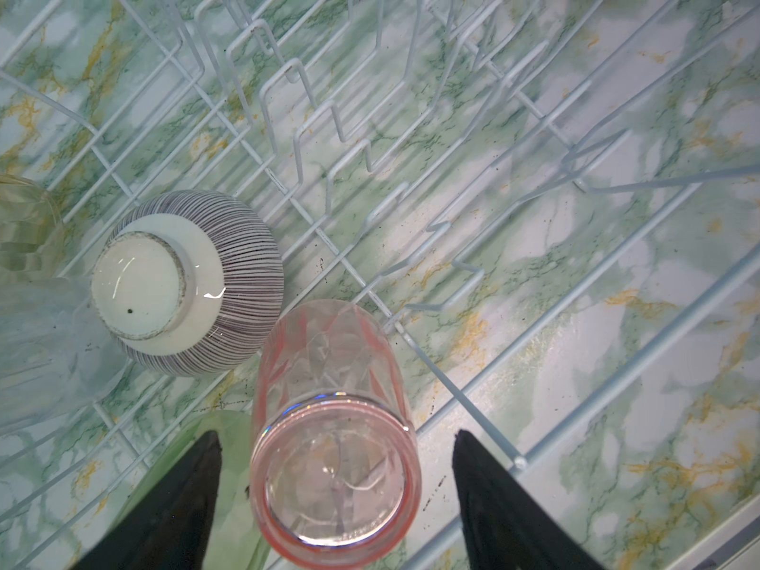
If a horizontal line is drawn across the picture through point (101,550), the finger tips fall above it.
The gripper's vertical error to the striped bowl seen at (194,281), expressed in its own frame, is 1.0 centimetres up.
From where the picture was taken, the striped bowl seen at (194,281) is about 15.7 centimetres away.
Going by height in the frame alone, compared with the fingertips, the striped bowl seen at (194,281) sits higher.
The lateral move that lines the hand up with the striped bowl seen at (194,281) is 6.7 centimetres left.
